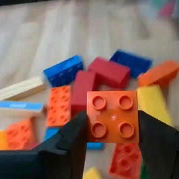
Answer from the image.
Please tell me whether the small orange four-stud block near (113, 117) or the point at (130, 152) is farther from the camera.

point at (130, 152)

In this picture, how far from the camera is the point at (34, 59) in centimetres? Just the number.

32.9

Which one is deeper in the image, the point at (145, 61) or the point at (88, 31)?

point at (88, 31)

